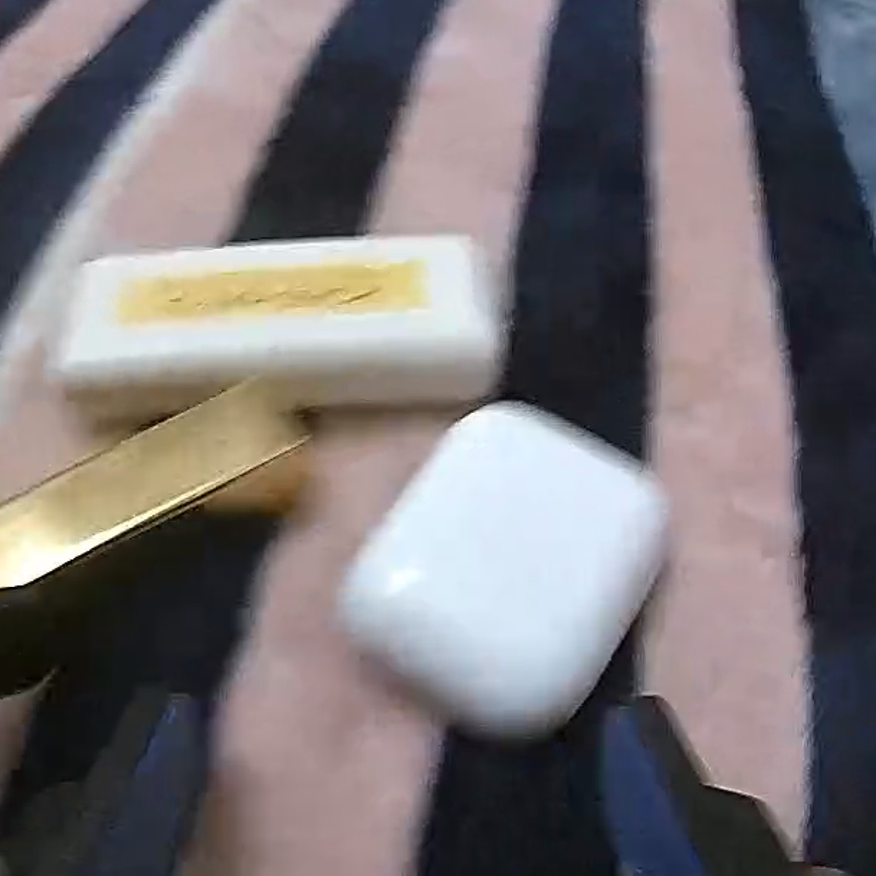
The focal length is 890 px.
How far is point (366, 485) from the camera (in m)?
0.16
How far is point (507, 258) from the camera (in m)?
0.19
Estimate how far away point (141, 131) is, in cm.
21.7
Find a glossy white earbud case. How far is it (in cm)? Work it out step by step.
Position in the image: (504, 568)
Endpoints: (395, 503), (622, 641)
Span in pixels = √((622 - 395)² + (641 - 503)²) = 266 px
Actual span ≈ 4.3 cm
Depth = focal length × actual span / span in pixels = 890 × 4.3 / 266 = 14.4 cm
